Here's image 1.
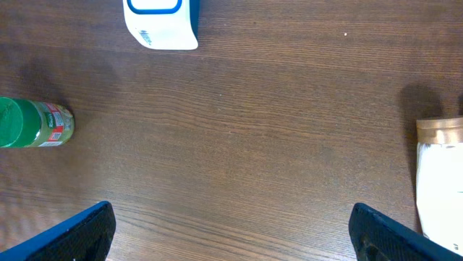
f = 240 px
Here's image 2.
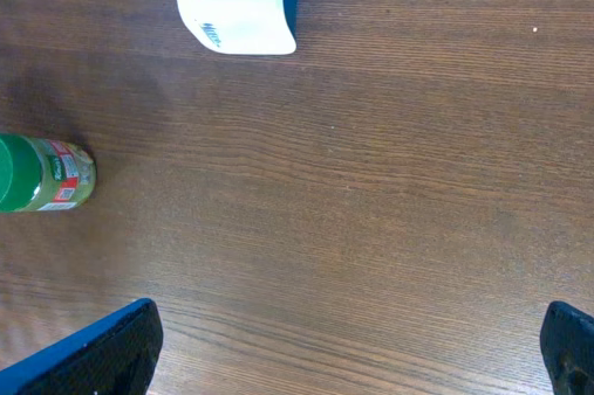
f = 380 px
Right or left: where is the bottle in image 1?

left

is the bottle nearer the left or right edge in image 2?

left

